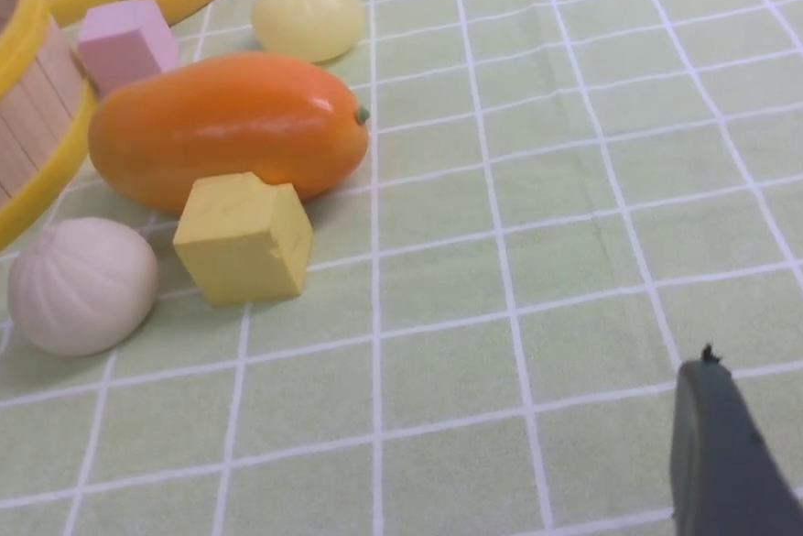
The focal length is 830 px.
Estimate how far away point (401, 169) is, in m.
0.362
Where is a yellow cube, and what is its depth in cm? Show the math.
Pixel: (244, 239)
Endpoints: (174, 246), (311, 229)
Apparent span = √((311 − 174)² + (246 − 229)²) = 138 px
True span ≈ 5.3 cm
Distance from the camera = focal length × true span ÷ apparent span = 830 × 5.3 ÷ 138 = 31.9 cm
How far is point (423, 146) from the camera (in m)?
0.372
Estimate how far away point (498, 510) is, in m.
0.245
